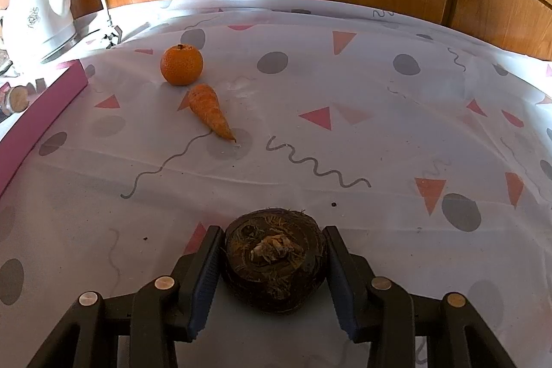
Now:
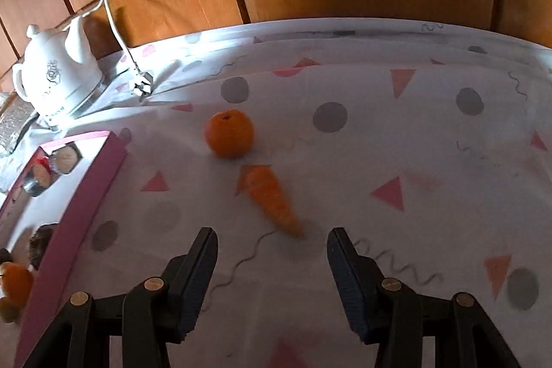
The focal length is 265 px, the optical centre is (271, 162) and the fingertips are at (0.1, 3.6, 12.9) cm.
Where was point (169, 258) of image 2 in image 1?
[107, 154]
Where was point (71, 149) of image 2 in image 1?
[35, 86]
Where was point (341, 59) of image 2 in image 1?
[292, 27]
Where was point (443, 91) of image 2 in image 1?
[380, 53]
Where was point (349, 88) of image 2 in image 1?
[293, 42]
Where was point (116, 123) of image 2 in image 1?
[82, 61]
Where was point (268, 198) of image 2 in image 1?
[205, 104]
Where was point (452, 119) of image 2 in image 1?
[387, 74]
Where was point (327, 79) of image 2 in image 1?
[275, 34]
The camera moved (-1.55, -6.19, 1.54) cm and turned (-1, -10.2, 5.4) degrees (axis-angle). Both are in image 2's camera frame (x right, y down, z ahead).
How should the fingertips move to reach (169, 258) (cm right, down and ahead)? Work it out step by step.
Same point in image 1: (107, 154)
Lens distortion: too large to triangulate
Depth ≈ 15.8 cm
Right of the camera ≈ -6.7 cm
Down from the camera ≈ 6.4 cm
Offset = (right, down, depth) − fingertips = (-6.7, 6.4, 15.8) − (0.1, 3.6, 12.9) = (-6.8, 2.8, 2.9) cm
Would closing now pinch that exact spot? no
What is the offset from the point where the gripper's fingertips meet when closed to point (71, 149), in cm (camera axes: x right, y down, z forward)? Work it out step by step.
Same point in image 1: (35, 86)
Lens distortion: too large to triangulate
Depth ≈ 24.7 cm
Right of the camera ≈ -23.5 cm
Down from the camera ≈ -1.5 cm
Offset = (right, down, depth) − fingertips = (-23.5, -1.5, 24.7) − (0.1, 3.6, 12.9) = (-23.6, -5.1, 11.8) cm
Would closing now pinch that exact spot? no
